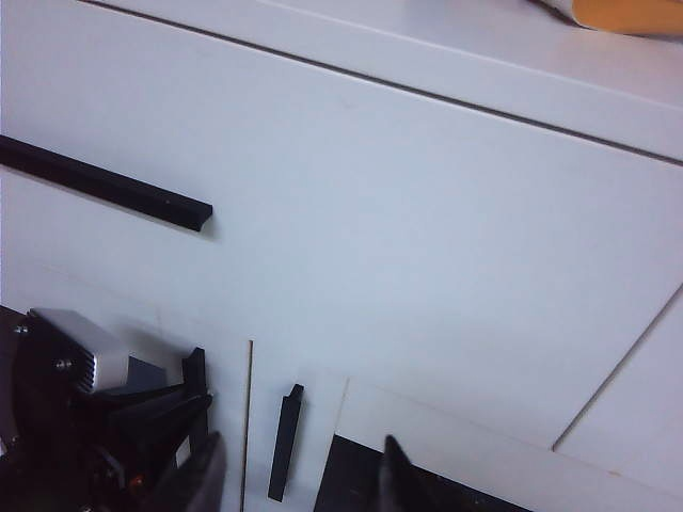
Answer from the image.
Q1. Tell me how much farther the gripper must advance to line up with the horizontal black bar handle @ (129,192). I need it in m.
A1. Something like 0.176 meters.

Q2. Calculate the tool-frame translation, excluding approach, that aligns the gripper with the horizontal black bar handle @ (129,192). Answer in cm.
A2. The gripper should go 11.2 centimeters to the left and 2.7 centimeters down.

